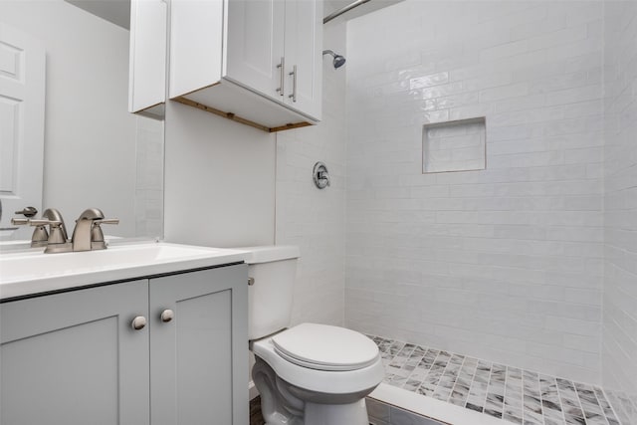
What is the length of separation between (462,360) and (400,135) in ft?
5.26

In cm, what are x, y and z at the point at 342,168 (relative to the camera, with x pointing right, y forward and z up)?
(20, 263, 35)

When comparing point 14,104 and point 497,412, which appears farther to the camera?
point 497,412

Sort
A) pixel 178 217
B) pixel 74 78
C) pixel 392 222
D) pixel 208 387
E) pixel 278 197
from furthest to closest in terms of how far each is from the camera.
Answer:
pixel 392 222, pixel 278 197, pixel 178 217, pixel 74 78, pixel 208 387

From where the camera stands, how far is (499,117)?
2.11m

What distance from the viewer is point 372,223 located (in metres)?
2.56

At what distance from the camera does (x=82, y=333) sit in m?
0.71

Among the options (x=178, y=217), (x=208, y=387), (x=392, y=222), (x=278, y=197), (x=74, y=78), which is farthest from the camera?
(x=392, y=222)

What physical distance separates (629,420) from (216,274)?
73.1 inches

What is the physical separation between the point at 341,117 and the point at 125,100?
1.66m

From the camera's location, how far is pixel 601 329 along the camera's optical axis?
6.05ft

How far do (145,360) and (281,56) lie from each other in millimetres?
1245

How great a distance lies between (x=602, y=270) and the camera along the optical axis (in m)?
1.85

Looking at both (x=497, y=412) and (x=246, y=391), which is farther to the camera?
(x=497, y=412)

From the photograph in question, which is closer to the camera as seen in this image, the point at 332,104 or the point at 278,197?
the point at 278,197

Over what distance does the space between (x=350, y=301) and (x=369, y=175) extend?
101cm

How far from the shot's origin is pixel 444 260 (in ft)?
7.52

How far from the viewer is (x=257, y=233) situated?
6.03 feet

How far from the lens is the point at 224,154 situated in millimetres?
1634

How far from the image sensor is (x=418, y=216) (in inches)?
93.8

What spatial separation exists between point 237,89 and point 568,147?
1904mm

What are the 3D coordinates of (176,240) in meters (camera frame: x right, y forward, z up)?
(-0.61, 1.41, -0.12)

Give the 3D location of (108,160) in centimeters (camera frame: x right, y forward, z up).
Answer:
(-80, 124, 20)
